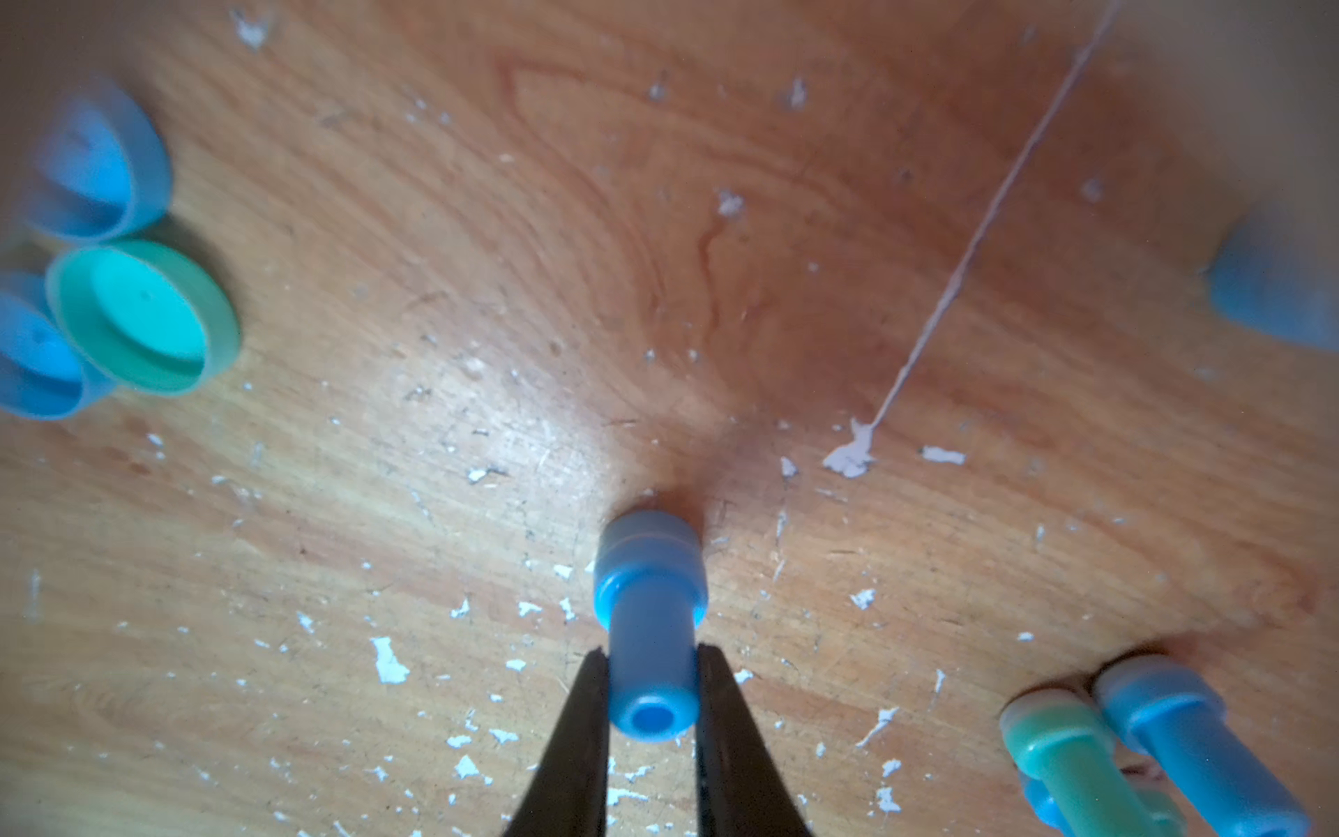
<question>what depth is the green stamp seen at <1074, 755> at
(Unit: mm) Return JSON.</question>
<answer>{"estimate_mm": 130}</answer>
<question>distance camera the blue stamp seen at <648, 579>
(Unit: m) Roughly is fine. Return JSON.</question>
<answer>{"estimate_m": 0.10}</answer>
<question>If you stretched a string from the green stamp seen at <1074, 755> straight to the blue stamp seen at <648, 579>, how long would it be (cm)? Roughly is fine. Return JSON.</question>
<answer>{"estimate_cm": 13}</answer>
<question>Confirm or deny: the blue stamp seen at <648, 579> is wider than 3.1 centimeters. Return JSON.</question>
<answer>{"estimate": false}</answer>
